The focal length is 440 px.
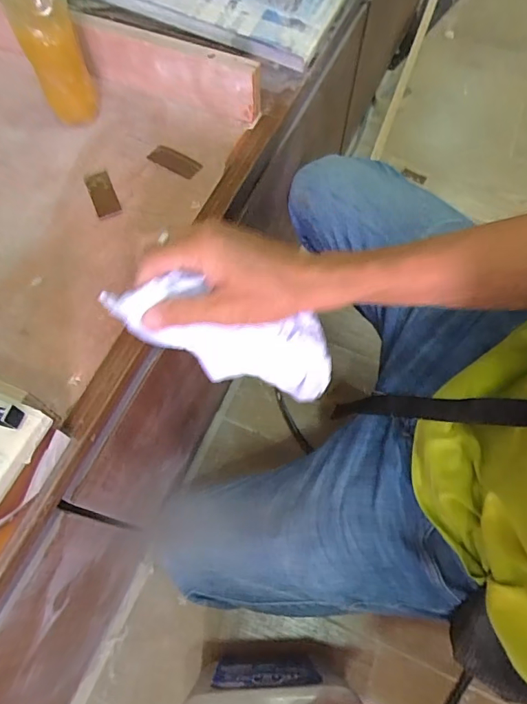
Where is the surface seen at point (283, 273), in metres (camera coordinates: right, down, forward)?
(0.013, -0.054, 0.304)

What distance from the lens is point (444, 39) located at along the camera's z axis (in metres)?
1.27

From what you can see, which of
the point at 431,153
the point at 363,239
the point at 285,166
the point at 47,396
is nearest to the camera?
the point at 47,396

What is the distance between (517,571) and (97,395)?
33.3 cm

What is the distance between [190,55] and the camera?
43.5 cm

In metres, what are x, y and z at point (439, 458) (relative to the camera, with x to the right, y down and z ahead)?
(0.157, 0.095, 0.397)

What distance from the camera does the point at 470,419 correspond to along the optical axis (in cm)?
39.0

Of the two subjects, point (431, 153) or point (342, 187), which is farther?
point (431, 153)

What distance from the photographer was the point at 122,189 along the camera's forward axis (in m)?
0.42

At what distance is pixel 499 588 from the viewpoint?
31.9 centimetres

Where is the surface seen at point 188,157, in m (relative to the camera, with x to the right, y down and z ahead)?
(-0.074, -0.193, 0.442)

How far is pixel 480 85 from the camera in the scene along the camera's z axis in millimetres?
1139

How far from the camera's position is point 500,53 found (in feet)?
4.03

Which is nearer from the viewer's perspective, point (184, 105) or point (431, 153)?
point (184, 105)

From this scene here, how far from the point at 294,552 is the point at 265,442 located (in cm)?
29.5

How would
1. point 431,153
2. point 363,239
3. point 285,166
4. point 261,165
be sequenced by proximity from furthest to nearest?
point 431,153 > point 285,166 > point 363,239 > point 261,165

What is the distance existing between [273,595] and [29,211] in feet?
1.50

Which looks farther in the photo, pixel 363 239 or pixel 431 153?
pixel 431 153

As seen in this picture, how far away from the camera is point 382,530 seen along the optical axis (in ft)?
1.40

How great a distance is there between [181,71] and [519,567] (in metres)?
0.53

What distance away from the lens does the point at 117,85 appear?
19.07 inches

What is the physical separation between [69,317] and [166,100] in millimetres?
269

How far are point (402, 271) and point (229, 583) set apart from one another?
39.5 cm
